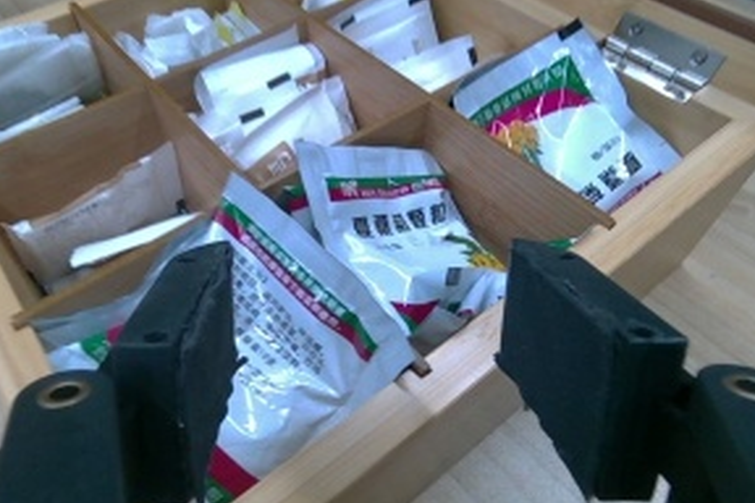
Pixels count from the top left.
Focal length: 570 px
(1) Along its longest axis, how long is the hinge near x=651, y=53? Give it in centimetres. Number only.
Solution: 4
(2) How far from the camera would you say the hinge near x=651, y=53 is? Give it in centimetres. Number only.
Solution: 20
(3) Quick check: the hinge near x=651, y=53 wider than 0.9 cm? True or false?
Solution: true
